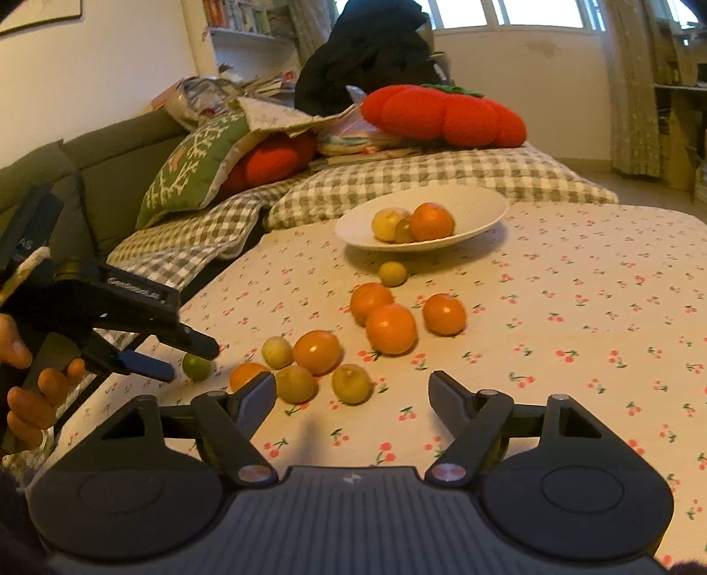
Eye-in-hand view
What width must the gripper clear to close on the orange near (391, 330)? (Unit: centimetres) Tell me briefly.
The breadth of the orange near (391, 330) is about 3.7 centimetres.
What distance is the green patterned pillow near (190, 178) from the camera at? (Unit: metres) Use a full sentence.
The green patterned pillow near (190, 178) sits 0.585 metres from the camera.
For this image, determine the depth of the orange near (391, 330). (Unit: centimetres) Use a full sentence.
In this image, the depth of the orange near (391, 330) is roughly 23.1 centimetres.
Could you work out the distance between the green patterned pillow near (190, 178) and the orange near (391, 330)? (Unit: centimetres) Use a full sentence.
A string stretched from the green patterned pillow near (190, 178) to the orange near (391, 330) would measure 57.2 centimetres.
